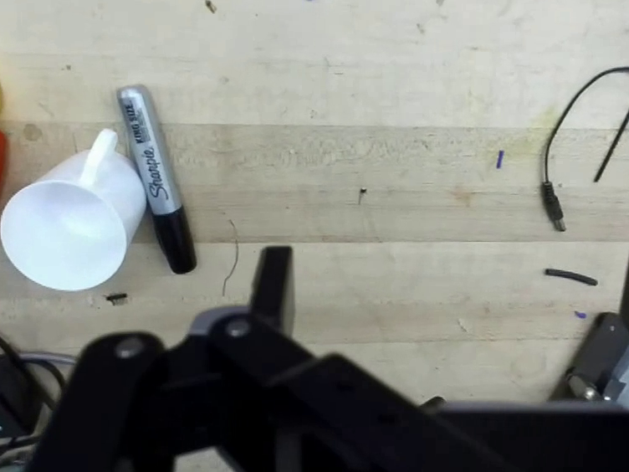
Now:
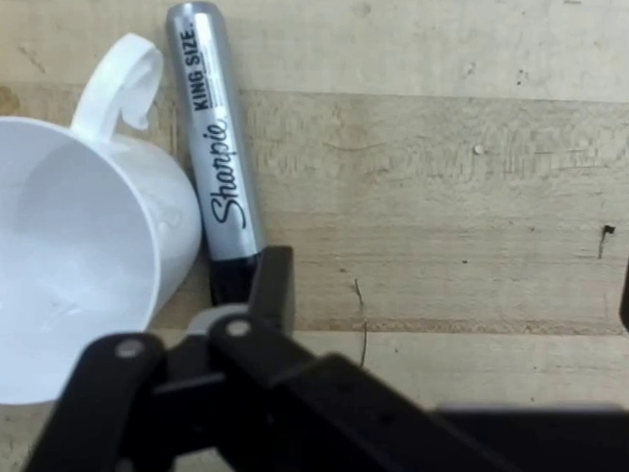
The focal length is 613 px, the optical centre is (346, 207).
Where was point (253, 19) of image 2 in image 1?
[164, 86]
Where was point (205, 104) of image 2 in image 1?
[141, 140]
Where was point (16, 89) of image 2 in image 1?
[39, 125]
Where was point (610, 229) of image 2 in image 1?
[363, 190]
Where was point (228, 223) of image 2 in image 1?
[159, 197]
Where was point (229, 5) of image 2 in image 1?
[150, 79]
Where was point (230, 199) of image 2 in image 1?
[159, 186]
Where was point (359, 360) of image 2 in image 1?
[235, 256]
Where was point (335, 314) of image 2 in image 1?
[221, 234]
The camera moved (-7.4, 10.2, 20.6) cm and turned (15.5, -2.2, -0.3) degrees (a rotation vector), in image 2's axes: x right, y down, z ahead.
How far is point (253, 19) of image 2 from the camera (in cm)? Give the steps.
Same point in image 1: (164, 86)
Lens distortion: small
With the camera's turn undone = (164, 86) rotated by (-15.5, 2.2, 0.3) degrees = (192, 253)
Shift in y = 253 - 19 = 234 px
Pixels from centre = 253 - 207 = 46 px
Depth = (focal length * move down - pixels from centre * move ahead) / shift = (613 * 10.2 - 46 * 20.6) / 234 = (6252.6 - 947.6) / 234 = 5305 / 234 = 22.7 cm
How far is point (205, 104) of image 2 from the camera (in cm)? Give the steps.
Same point in image 1: (141, 140)
Lens distortion: small
With the camera's turn undone = (141, 140) rotated by (-15.5, 2.2, 0.3) degrees = (166, 306)
Shift in y = 306 - 104 = 202 px
Pixels from centre = 306 - 207 = 99 px
Depth = (focal length * move down - pixels from centre * move ahead) / shift = (613 * 10.2 - 99 * 20.6) / 202 = (6252.6 - 2039.4) / 202 = 4213.2 / 202 = 20.9 cm
